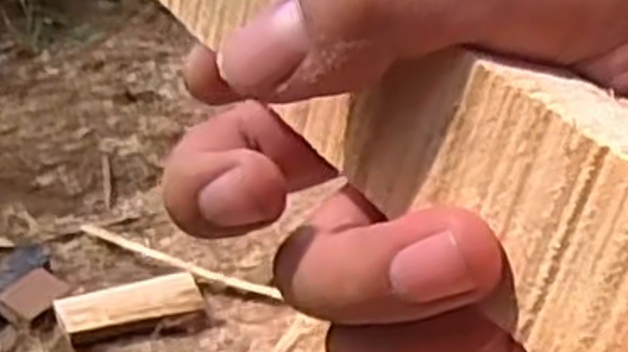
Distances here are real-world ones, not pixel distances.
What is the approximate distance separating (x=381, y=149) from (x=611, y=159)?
0.053 meters

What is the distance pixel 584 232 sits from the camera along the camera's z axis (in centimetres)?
15.2

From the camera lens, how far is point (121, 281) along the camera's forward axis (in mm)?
1661

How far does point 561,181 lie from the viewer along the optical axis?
15.5 centimetres

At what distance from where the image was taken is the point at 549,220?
0.157 metres

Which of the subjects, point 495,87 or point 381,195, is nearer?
point 495,87

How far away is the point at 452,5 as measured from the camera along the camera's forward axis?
16.6 cm

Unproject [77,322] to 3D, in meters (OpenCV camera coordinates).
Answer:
(-0.352, 0.217, 1.515)

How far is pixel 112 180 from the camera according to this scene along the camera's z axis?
6.123 feet

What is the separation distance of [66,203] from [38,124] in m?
0.299

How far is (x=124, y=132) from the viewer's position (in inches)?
77.09

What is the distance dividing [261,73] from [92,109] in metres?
1.916

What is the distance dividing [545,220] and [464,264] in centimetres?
1.4

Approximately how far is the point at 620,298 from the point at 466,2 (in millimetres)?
52

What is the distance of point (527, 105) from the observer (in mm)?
160

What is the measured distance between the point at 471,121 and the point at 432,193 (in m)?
0.016

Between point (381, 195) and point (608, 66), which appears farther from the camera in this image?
point (381, 195)

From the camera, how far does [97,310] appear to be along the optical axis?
5.059 ft

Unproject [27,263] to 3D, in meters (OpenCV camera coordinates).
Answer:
(-0.462, 0.141, 1.646)

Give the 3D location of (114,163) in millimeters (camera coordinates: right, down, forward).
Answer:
(-370, -24, 1897)
